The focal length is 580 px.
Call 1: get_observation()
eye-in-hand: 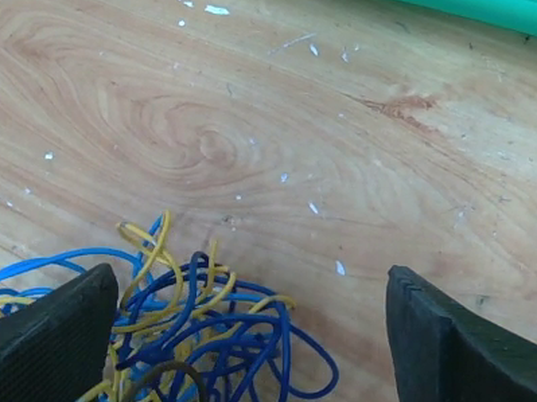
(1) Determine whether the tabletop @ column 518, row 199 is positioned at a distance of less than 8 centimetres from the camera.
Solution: nope
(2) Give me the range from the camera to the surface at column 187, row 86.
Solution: 20.2 centimetres
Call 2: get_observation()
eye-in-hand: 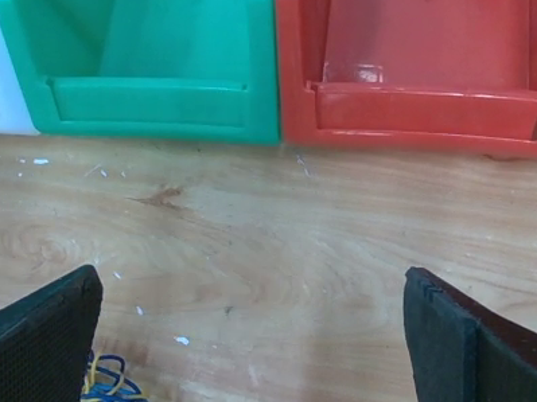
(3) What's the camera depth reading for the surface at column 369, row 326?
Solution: 25.6 centimetres
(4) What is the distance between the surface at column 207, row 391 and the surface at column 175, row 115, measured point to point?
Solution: 12.6 centimetres
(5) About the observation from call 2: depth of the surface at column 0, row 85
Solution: 26.9 centimetres
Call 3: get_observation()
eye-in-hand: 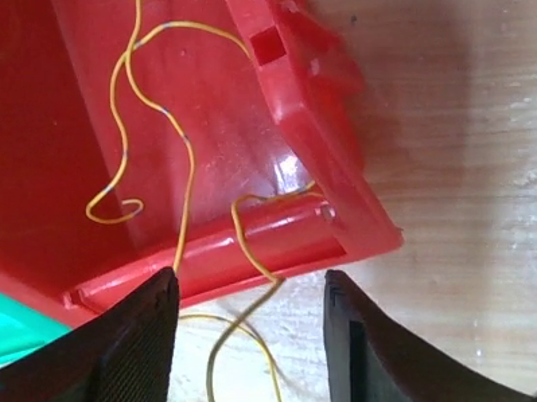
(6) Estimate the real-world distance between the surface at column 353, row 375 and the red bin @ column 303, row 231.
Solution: 7.0 centimetres
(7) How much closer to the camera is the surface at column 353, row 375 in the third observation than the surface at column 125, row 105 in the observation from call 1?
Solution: 10.9 centimetres
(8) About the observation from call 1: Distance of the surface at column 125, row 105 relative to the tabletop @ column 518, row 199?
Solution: 13.5 centimetres
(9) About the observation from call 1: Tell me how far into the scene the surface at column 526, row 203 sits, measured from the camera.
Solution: 17.8 centimetres
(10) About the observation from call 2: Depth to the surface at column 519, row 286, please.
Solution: 24.9 centimetres
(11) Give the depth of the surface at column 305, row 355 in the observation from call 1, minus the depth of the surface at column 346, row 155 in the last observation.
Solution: 4.0 centimetres
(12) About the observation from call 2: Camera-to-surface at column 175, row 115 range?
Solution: 26.1 centimetres
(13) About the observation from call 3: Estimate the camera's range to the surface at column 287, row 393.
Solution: 22.1 centimetres
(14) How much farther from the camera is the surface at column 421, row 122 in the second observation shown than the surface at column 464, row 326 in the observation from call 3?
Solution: 4.7 centimetres
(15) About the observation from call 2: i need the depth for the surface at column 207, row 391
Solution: 26.2 centimetres
